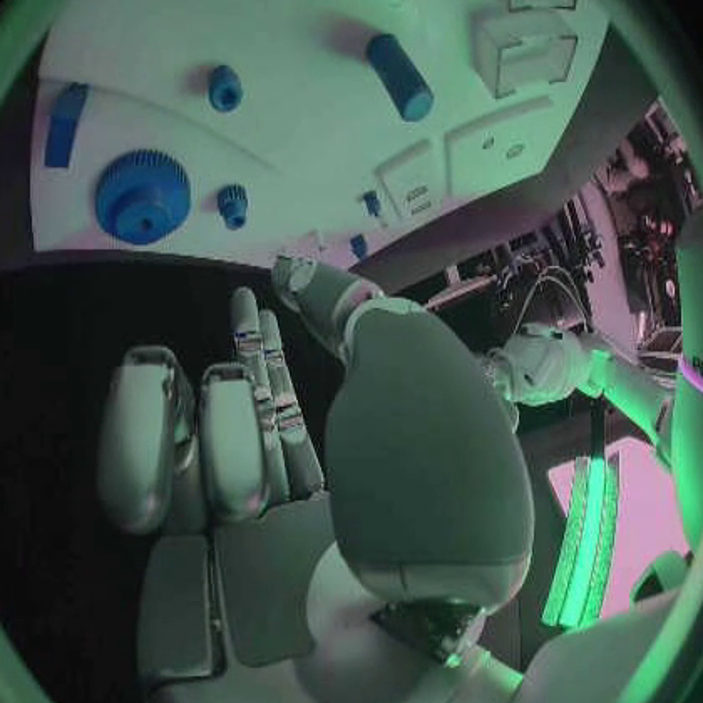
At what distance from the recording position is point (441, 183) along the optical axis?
21.3cm

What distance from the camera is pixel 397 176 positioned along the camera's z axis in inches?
7.20

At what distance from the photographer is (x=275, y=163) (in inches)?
5.08

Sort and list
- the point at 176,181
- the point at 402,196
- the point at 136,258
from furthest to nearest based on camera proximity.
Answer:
the point at 402,196 → the point at 136,258 → the point at 176,181

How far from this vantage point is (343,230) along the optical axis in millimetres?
257

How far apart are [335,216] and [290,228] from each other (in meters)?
0.048

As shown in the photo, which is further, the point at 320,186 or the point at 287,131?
the point at 320,186

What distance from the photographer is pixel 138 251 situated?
4.81 inches

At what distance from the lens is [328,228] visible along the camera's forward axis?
24.1cm

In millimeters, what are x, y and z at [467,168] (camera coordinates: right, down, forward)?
(126, -155, 196)

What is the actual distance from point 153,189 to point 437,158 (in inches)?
8.58

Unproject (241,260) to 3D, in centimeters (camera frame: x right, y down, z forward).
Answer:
(-11.7, -8.1, 22.0)

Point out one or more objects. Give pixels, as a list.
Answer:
- gear [141,198]

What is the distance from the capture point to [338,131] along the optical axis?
12.2cm

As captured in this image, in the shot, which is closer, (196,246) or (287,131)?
(287,131)

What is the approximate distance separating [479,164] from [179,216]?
0.275m

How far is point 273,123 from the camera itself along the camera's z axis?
3.92 inches

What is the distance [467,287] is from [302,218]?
5.157 feet
